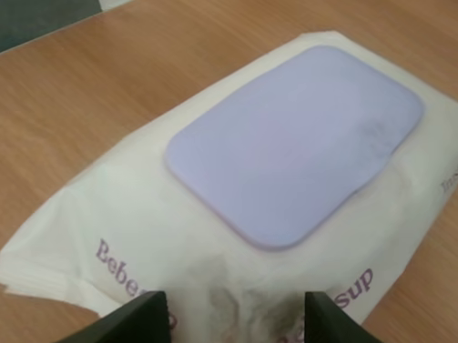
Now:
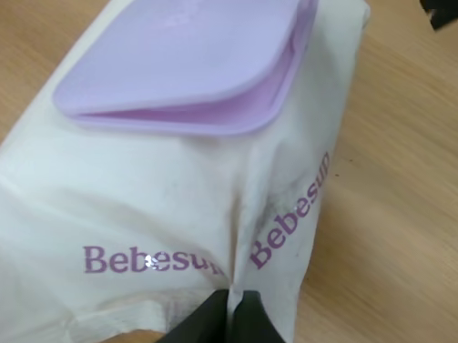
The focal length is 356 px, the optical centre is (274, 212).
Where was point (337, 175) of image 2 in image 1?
hidden
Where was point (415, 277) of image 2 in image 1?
out of view
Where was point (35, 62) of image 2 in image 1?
[127, 107]
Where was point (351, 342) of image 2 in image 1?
out of view
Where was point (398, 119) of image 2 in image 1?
hidden
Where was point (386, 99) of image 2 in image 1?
hidden
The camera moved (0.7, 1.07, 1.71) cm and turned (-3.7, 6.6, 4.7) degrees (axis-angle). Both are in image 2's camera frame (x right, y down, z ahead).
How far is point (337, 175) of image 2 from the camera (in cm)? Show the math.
In image 1: hidden, so can't triangulate
Depth ≈ 21.1 cm
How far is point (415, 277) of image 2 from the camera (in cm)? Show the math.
In image 1: out of view, so can't triangulate
Depth ≈ 19.1 cm
